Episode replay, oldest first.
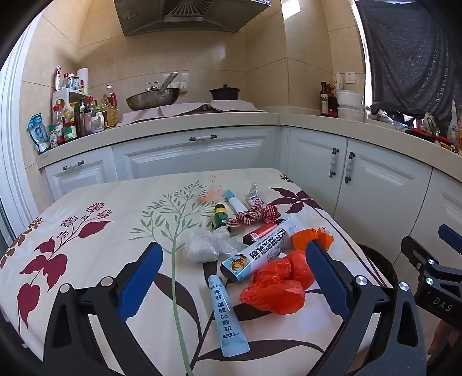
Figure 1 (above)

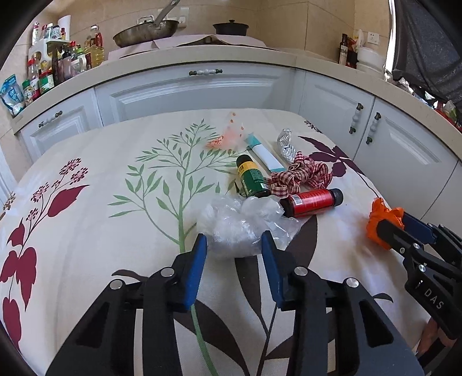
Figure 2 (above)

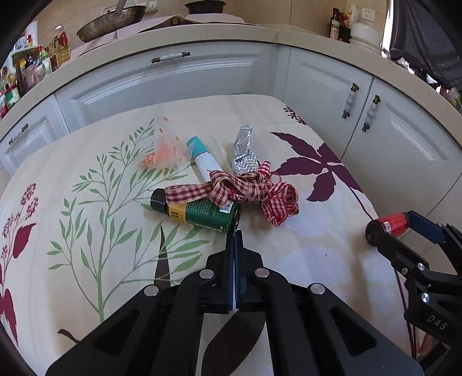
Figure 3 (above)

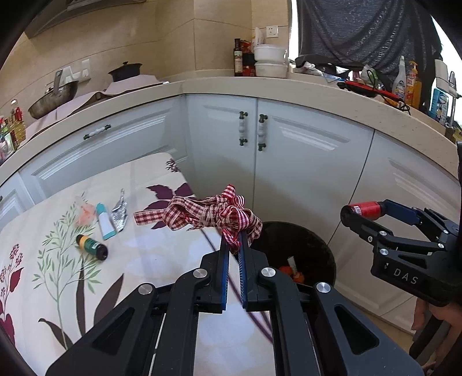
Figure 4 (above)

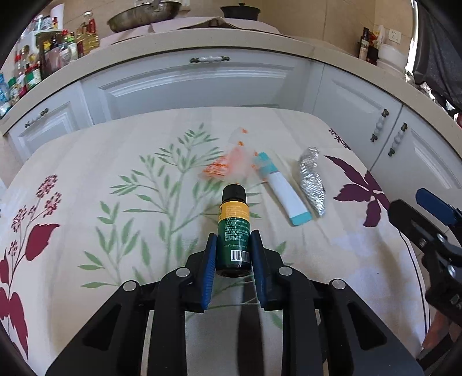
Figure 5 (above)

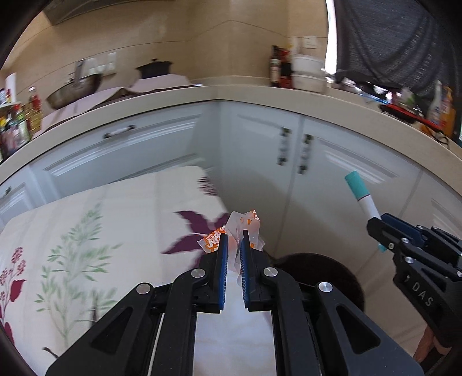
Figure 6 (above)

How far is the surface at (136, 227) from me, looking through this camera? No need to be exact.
Approximately 10 inches.

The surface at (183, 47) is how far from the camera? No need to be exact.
Approximately 34 inches.

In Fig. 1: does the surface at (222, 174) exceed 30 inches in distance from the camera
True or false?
False.

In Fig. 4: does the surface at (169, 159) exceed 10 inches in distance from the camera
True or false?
True.

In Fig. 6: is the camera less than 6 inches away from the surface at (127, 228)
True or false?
False.

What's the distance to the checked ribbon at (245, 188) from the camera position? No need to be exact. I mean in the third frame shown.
Approximately 5 inches.

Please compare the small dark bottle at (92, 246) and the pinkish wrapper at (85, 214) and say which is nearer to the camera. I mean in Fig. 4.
The small dark bottle.

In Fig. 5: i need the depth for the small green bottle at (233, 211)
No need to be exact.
Approximately 5 inches.

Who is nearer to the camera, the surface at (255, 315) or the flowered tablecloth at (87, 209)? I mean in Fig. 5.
The surface at (255, 315).

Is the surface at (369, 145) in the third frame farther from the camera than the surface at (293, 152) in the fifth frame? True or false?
True.

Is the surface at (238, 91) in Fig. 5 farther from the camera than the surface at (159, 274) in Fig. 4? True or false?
True.

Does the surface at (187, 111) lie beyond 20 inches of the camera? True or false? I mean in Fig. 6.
True.

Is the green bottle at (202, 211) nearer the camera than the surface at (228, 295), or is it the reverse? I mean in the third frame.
The surface at (228, 295).

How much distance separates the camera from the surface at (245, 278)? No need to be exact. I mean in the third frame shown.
Approximately 3 inches.

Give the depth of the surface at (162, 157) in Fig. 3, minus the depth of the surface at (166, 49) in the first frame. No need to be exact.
-28 inches.

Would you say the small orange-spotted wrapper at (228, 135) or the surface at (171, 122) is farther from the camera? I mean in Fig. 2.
The surface at (171, 122).

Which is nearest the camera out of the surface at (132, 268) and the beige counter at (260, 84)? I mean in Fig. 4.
The surface at (132, 268).

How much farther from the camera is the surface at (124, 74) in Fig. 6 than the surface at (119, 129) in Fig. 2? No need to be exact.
16 inches.

